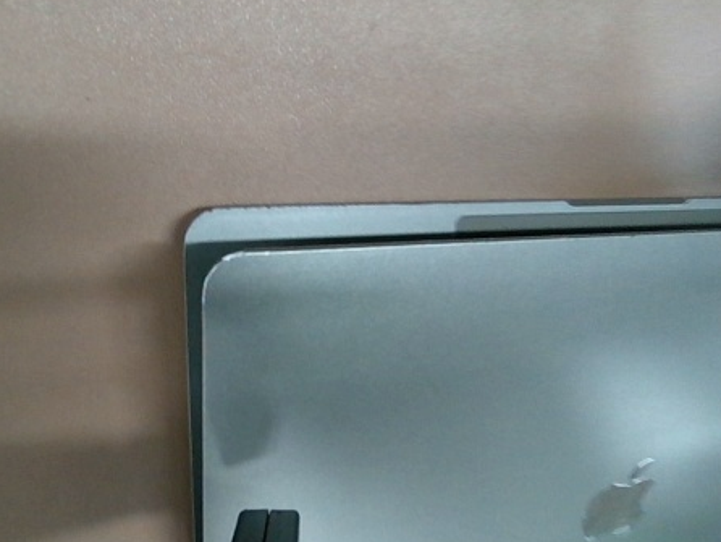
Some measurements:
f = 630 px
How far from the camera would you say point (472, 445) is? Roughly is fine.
It's about 227 mm away.
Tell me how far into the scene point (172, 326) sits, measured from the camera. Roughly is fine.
About 183 mm.
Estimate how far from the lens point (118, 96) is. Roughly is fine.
Maybe 162 mm.
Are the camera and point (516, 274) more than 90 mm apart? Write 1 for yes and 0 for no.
1
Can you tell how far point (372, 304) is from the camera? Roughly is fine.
The camera is 195 mm from point (372, 304).
